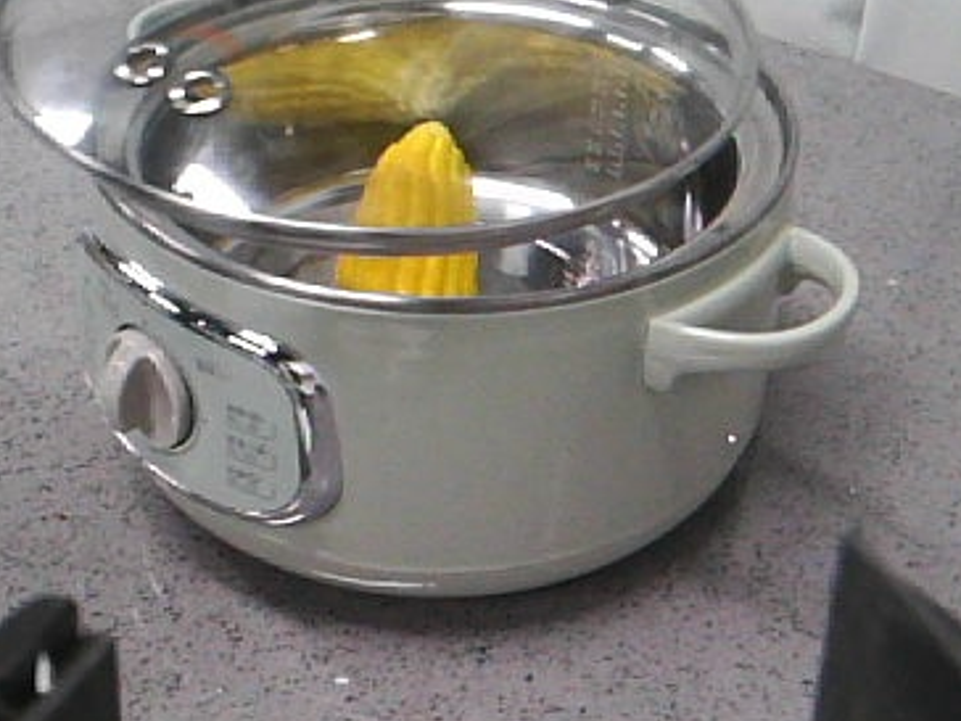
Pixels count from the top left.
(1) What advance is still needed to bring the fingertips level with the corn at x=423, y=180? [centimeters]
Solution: 37.4
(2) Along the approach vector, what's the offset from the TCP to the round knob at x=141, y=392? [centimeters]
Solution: 26.1
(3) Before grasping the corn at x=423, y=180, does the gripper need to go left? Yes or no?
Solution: yes
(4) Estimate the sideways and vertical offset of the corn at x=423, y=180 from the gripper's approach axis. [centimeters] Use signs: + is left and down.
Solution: 1.0, 4.9
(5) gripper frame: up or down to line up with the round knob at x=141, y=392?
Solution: down
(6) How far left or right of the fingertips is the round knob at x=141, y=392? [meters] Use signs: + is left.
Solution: 0.094
